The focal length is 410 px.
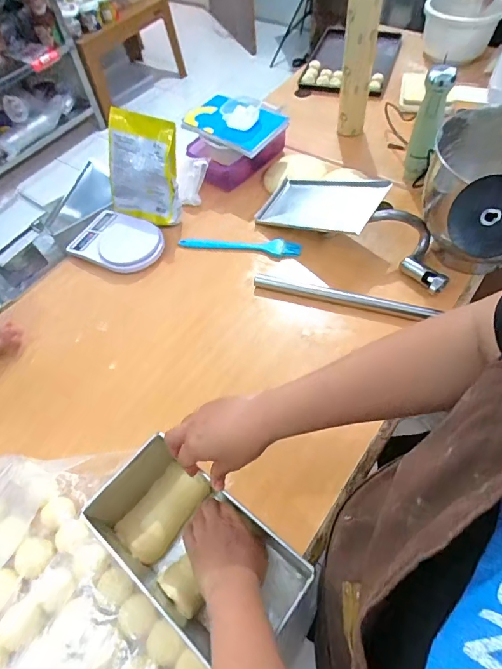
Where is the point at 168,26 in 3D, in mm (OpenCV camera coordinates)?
(-459, -1716, 2260)

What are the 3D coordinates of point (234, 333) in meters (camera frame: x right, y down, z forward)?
(-0.029, -0.002, 0.719)

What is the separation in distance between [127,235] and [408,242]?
547 mm

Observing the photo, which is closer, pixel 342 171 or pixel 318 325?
pixel 318 325

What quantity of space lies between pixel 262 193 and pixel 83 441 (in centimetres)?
63.0

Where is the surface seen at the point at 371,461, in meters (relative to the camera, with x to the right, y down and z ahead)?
(0.172, 0.181, 0.579)

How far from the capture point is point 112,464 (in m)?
0.582

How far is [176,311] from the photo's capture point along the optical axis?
0.756m

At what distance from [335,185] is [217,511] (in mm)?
619

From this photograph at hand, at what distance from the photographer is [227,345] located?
27.81 inches

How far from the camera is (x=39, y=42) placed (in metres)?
1.896

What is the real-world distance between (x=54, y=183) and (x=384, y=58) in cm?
172.1

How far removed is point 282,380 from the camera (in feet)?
2.198

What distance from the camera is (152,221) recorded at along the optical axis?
0.854 meters

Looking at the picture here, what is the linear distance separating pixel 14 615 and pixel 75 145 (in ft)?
7.379

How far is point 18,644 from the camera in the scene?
1.567ft

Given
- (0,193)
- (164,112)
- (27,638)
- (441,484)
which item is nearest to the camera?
(441,484)

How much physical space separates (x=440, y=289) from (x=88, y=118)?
2156 mm

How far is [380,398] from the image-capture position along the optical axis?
0.371 metres

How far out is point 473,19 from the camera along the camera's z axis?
103.7 cm

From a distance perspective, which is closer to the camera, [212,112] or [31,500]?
[31,500]

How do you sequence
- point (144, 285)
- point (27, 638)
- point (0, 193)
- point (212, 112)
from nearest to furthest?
point (27, 638) < point (144, 285) < point (212, 112) < point (0, 193)
